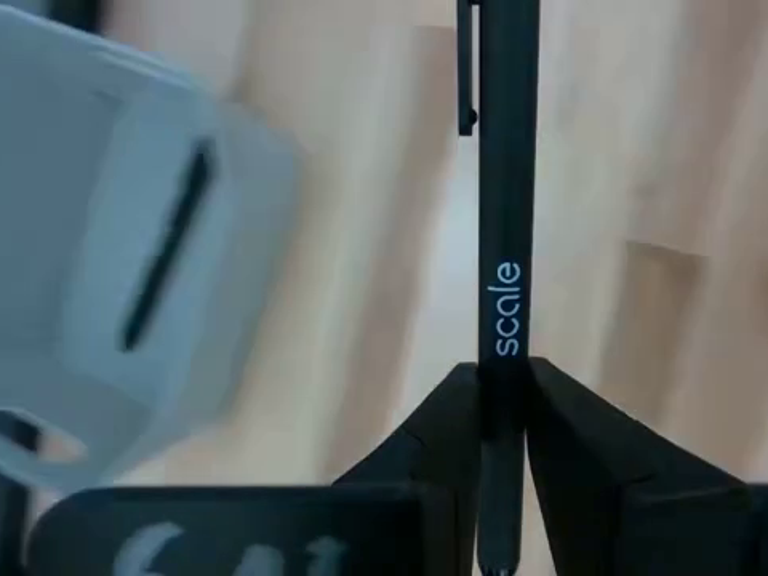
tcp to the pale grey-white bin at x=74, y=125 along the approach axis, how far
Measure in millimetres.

Approximately 221 millimetres.

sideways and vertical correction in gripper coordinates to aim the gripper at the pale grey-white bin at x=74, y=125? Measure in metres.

It's 0.23 metres left and 0.05 metres up.

